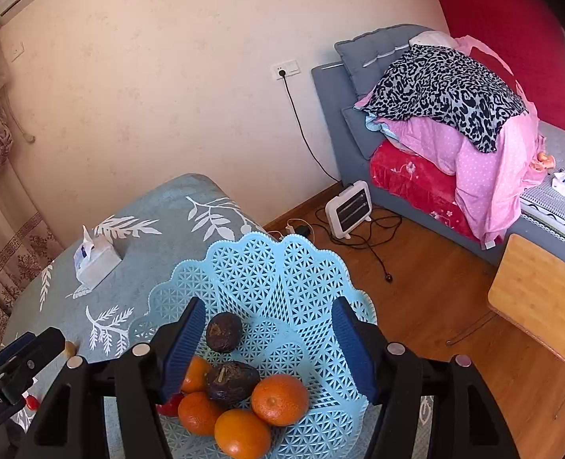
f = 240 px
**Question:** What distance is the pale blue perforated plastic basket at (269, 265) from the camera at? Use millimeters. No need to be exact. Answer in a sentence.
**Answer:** I'd say 215 mm.

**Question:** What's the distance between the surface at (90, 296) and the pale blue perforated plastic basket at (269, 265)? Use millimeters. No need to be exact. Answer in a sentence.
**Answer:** It's about 355 mm.

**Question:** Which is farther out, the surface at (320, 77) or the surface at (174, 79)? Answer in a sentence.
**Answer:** It would be the surface at (320, 77).

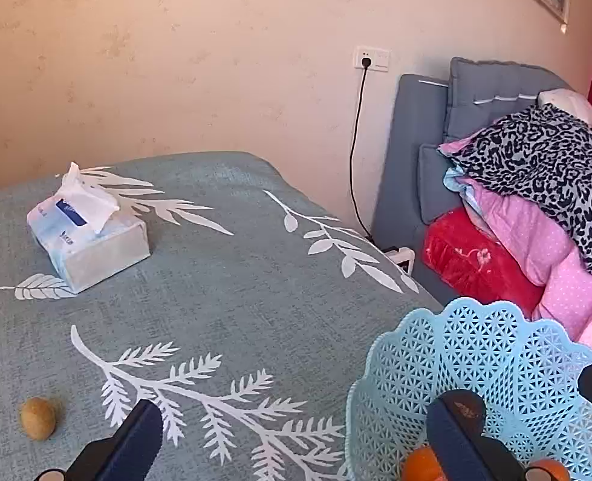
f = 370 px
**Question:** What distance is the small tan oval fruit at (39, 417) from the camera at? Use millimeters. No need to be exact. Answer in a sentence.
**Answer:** I'd say 175 mm.

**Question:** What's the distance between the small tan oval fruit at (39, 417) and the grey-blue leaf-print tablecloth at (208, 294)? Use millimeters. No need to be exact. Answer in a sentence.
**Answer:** It's about 180 mm.

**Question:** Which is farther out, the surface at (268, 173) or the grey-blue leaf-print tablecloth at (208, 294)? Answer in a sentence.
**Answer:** It would be the surface at (268, 173).

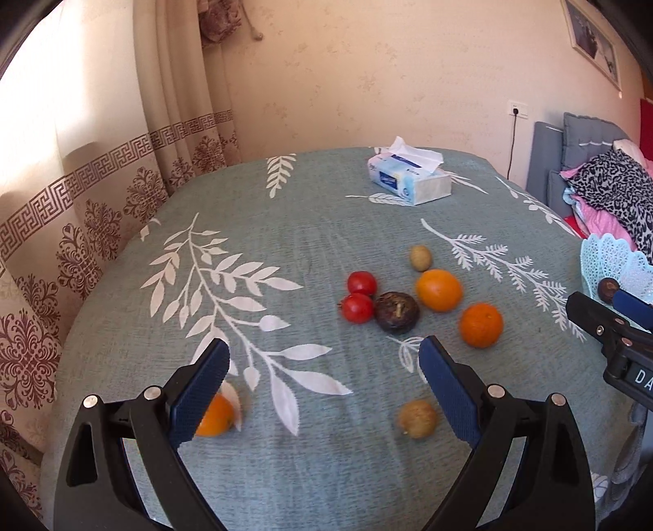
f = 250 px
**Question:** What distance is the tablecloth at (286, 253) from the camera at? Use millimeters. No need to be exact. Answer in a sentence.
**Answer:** I'd say 297 mm.

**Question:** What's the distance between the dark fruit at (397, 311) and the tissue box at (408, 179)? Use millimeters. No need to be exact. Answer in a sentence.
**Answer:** It's about 232 mm.

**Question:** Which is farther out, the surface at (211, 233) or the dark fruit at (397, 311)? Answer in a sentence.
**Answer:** It would be the surface at (211, 233).

